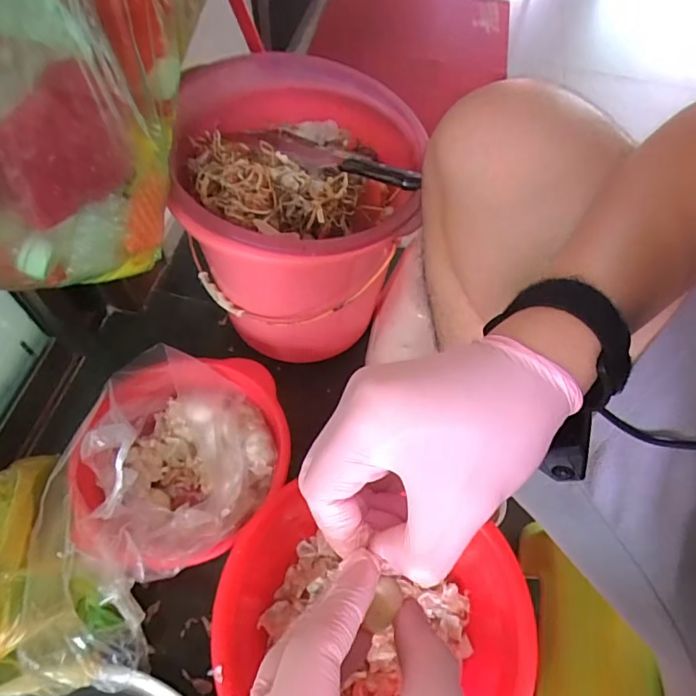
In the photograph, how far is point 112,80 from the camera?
35.1 centimetres

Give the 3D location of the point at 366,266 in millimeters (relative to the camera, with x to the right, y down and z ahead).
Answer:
(23, -103, 633)

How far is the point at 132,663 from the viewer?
52.5 centimetres

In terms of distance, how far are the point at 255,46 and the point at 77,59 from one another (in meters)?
0.53

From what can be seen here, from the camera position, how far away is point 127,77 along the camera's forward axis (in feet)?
1.22

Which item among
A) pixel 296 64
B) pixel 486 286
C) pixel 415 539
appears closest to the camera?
pixel 415 539

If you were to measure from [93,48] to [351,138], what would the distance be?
0.45 m

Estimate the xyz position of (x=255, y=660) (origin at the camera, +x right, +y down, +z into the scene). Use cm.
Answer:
(-9.9, 33.6, 54.1)

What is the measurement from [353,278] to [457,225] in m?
0.26

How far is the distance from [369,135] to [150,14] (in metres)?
0.40

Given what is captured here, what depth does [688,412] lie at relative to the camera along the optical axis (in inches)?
13.68

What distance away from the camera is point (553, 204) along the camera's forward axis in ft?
1.17

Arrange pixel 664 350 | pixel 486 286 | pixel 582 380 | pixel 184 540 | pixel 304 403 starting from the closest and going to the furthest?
pixel 582 380 < pixel 664 350 < pixel 486 286 < pixel 184 540 < pixel 304 403

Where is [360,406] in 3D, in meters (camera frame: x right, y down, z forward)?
(0.005, 0.024, 0.207)

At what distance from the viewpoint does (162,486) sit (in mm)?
718

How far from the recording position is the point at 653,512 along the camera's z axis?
1.179ft

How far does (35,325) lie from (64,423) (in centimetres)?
18.4

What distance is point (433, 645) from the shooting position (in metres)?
0.19

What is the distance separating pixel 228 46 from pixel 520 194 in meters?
0.66

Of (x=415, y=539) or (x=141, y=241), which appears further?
(x=141, y=241)

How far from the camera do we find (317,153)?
2.325 ft

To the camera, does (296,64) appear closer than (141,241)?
No

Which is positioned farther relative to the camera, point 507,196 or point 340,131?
point 340,131
